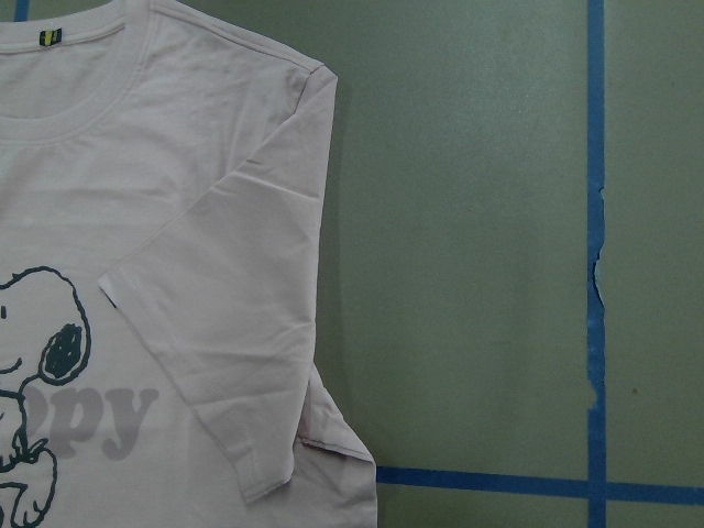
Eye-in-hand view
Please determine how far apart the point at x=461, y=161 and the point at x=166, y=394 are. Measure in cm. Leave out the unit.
23.9
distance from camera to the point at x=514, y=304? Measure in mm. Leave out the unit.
308
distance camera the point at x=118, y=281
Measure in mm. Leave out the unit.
336
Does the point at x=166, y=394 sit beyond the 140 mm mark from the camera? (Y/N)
Y
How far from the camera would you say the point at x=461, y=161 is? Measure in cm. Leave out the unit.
32.2
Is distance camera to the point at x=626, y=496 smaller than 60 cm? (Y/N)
Y
